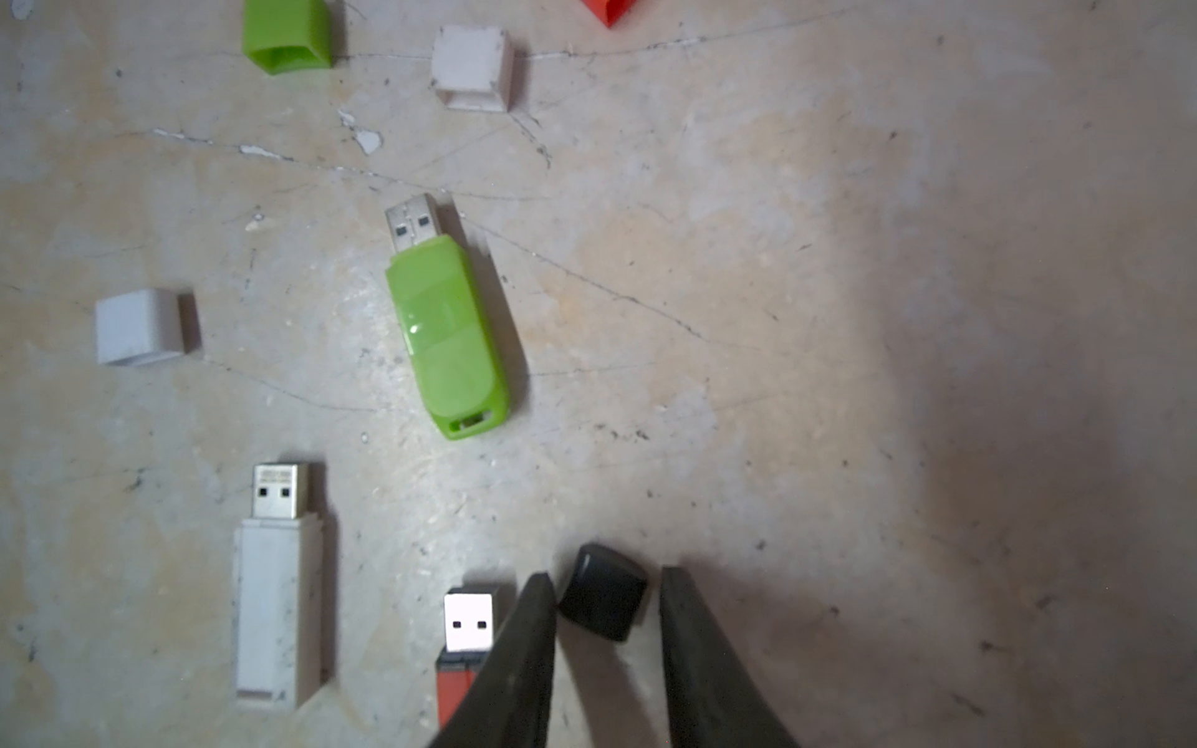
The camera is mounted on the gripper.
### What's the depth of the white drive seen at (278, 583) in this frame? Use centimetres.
10.0 cm

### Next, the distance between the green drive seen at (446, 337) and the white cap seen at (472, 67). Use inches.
2.4 in

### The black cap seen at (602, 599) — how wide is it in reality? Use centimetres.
1.7 cm

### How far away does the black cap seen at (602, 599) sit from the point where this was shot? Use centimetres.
9.5 cm

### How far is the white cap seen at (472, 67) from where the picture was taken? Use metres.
0.102 m

